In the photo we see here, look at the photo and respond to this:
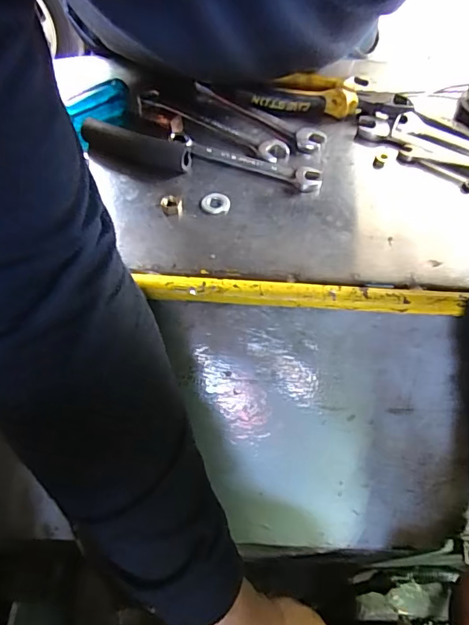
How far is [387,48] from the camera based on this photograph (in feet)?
1.807

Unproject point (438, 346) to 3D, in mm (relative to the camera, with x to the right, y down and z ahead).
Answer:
(149, 25, 329)

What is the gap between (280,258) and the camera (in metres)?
0.320

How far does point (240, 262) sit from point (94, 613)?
38.2 centimetres

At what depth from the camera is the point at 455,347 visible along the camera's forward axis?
0.328m

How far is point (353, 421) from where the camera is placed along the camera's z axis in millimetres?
345

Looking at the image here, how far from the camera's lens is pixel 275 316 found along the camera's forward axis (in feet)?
1.061

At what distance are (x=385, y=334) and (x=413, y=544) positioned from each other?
193 mm

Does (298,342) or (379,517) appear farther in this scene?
(379,517)

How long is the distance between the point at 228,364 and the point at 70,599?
0.299 m

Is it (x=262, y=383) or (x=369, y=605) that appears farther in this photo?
(x=369, y=605)

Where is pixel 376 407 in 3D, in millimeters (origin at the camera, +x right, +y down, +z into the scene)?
(108, 73, 343)

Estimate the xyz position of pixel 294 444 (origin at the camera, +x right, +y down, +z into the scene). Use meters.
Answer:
(0.047, 0.103, 0.351)

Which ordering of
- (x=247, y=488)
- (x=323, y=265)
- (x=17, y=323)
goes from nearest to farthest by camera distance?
(x=17, y=323)
(x=323, y=265)
(x=247, y=488)

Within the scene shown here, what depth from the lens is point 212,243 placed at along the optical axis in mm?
326

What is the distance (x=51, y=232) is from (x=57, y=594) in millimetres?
384

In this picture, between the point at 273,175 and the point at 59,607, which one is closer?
the point at 273,175

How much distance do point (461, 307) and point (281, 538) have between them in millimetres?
234

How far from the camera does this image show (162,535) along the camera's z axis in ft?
0.835

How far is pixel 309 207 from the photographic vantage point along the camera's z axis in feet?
1.142

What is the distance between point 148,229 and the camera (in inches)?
12.96

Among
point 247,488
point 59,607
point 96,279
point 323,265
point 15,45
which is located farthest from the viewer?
point 59,607

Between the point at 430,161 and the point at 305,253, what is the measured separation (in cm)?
15.7
